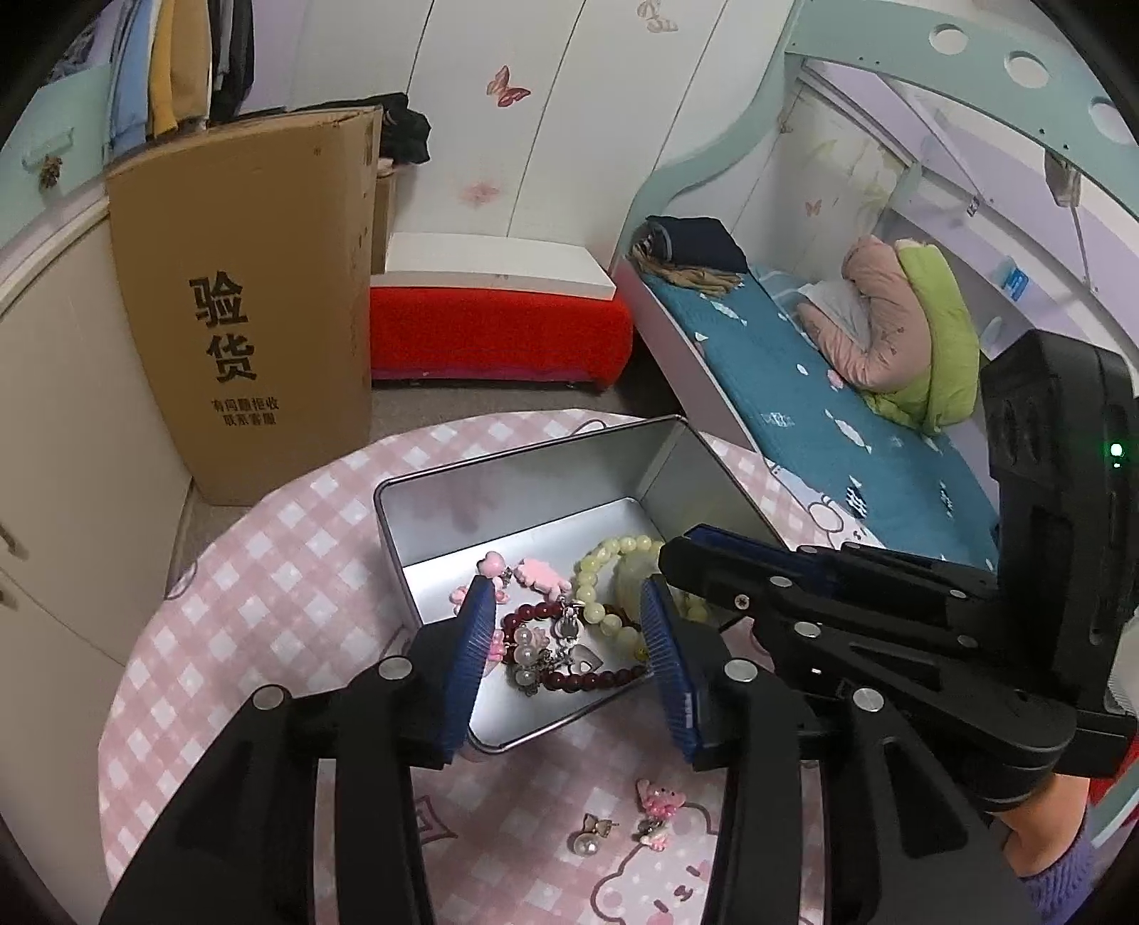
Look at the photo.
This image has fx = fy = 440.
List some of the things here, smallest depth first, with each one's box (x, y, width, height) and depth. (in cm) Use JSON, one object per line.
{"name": "pearl earring", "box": [572, 813, 47, 44], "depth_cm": 13.1}
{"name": "pink charm", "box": [636, 778, 50, 74], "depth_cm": 14.2}
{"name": "dark red bead bracelet", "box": [502, 601, 144, 91], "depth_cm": 17.4}
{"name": "pink charm", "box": [478, 551, 29, 28], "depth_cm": 19.4}
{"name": "pink charm", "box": [513, 559, 59, 44], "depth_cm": 19.9}
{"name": "silver metal box", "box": [374, 417, 407, 337], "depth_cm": 21.0}
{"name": "cardboard box", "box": [371, 159, 25, 116], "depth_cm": 78.6}
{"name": "pink pillow", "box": [797, 235, 134, 157], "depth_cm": 102.0}
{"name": "red cloth", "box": [370, 287, 264, 101], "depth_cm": 105.8}
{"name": "dark folded clothing", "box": [636, 216, 112, 59], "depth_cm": 116.7}

